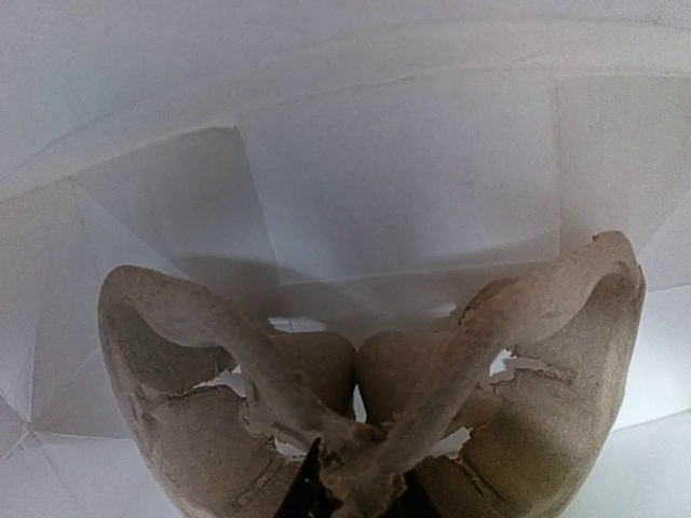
How far does the brown moulded cardboard cup carrier @ x=540, y=355 lie from the point of view of this shot? Reply in plain English.

The camera's distance to the brown moulded cardboard cup carrier @ x=540, y=355 comes out to 104 mm.

What is the distance between the camera and point x=378, y=465? Reply in plain English.

Measured from the camera, point x=378, y=465 is 68 mm away.

So how far away from us is point x=287, y=159 in this picture? Reply in plain English.

Along the camera's viewing axis, point x=287, y=159 is 128 mm out.

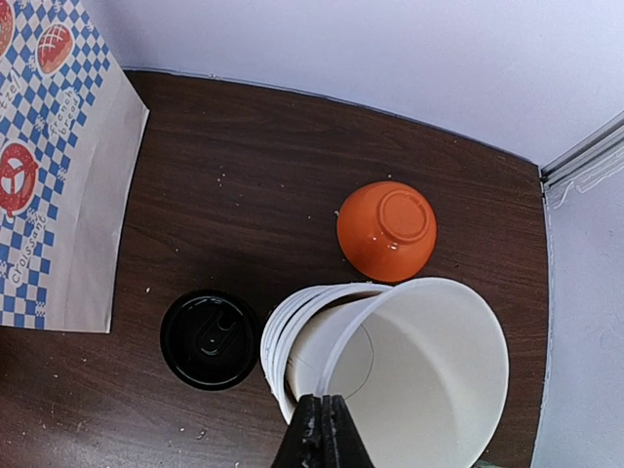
How far does the white paper cup @ x=419, y=370 lie from the point of view of this shot? Reply in plain English.

The camera's distance to the white paper cup @ x=419, y=370 comes out to 155 mm.

What is the distance between the camera and the orange bowl @ x=386, y=229? Reply in plain English.

Measured from the camera, the orange bowl @ x=386, y=229 is 318 mm away.

So how far away from us is point x=39, y=136 in this picture? Reply in plain English.

Along the camera's viewing axis, point x=39, y=136 is 191 mm out.

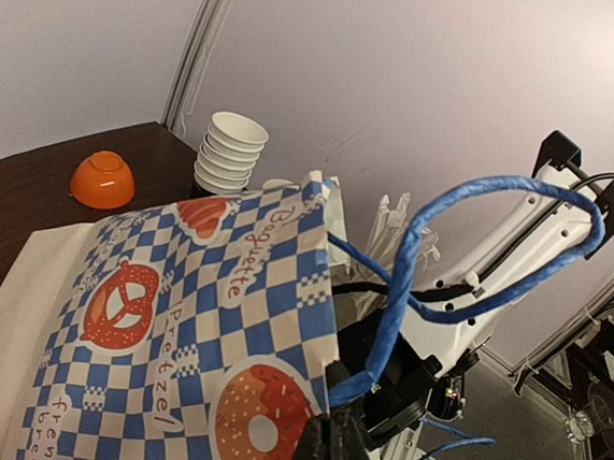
How far does the orange bowl @ x=102, y=178 lie from the point of view of this shot? Reply in plain English.

The camera's distance to the orange bowl @ x=102, y=178 comes out to 509 mm.

What is the distance between the camera and the blue-checked paper bag @ x=188, y=331? Reply in plain English.

Measured from the camera, the blue-checked paper bag @ x=188, y=331 is 127 mm away.

So how far away from us is point x=177, y=17 in this picture? Reply in plain English.

Along the camera's viewing axis, point x=177, y=17 is 659 mm out.

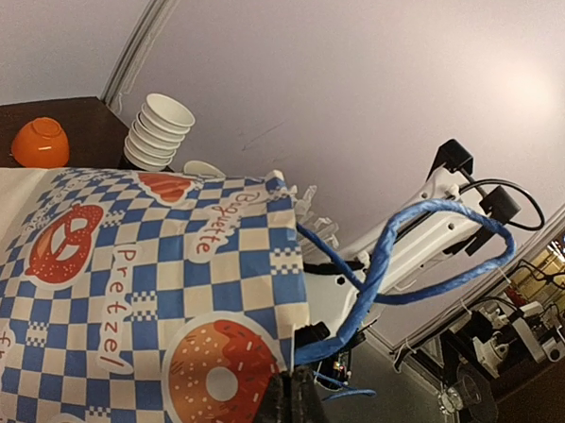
How far does point x=39, y=289 lie from the point of view of this shot? Reply in plain English.

The camera's distance to point x=39, y=289 comes out to 127 mm.

What is the distance between the camera and point x=368, y=395? Reply in plain English.

Measured from the camera, point x=368, y=395 is 536 mm away.

So how far away from us is point x=137, y=101 in this picture? Reply in plain English.

Along the camera's viewing axis, point x=137, y=101 is 752 mm out.

